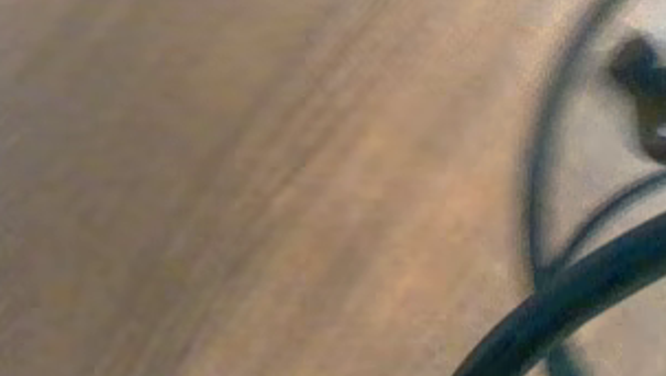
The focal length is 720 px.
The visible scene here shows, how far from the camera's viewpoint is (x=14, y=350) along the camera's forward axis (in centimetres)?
40.3

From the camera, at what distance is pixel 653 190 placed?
363 mm

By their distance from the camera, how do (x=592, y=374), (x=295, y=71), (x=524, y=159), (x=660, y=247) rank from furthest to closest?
(x=295, y=71) → (x=524, y=159) → (x=592, y=374) → (x=660, y=247)

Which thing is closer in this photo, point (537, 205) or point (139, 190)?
point (537, 205)

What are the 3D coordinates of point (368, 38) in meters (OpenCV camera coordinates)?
(0.021, -0.083, 0.402)

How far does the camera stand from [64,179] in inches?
16.35

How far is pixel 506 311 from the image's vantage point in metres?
0.365

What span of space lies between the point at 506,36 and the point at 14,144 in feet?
0.909

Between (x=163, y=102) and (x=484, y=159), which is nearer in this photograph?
(x=484, y=159)

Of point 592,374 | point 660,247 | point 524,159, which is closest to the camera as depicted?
point 660,247

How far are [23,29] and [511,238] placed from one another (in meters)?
0.296

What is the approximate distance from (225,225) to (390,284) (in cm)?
9.4

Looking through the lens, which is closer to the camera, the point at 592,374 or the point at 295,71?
the point at 592,374

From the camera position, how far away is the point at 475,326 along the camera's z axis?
0.366 m

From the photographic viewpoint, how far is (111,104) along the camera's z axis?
418 mm

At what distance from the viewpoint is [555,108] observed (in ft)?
1.242

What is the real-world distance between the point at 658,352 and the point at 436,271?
12.4 cm

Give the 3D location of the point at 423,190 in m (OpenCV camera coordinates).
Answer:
(0.049, 0.001, 0.383)

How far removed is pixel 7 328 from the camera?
1.332 ft

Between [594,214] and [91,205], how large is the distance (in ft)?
0.890

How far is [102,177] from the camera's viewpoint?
412 mm

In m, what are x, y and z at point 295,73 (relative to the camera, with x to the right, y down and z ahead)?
(-0.019, -0.063, 0.405)

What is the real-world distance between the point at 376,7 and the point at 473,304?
173 millimetres
